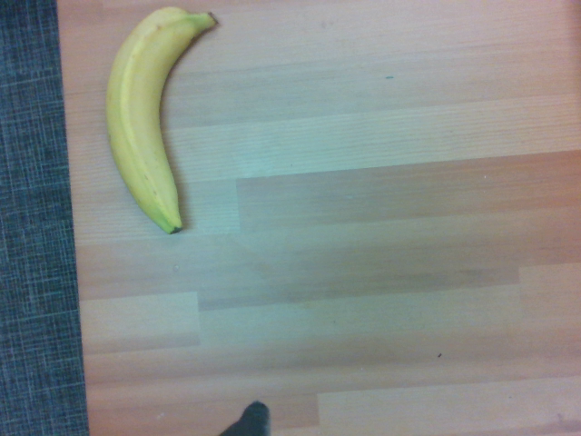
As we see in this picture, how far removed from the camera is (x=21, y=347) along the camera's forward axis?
860 millimetres

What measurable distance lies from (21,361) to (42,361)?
3.2 centimetres

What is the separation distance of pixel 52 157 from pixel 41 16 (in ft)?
0.70

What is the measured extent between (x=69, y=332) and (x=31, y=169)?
0.26m

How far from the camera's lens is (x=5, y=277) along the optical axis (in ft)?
2.83

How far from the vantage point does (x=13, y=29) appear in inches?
33.25

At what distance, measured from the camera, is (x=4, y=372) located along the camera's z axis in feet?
2.81

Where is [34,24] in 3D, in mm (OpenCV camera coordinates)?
(-390, -295, 843)

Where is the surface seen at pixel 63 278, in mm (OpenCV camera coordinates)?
(-355, 93, 864)

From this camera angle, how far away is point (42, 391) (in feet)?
2.82

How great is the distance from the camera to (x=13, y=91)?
33.68 inches

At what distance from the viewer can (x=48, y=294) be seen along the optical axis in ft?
2.83

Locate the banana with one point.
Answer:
(142, 119)

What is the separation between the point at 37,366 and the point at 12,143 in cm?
34.7

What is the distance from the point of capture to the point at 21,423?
2.806 ft
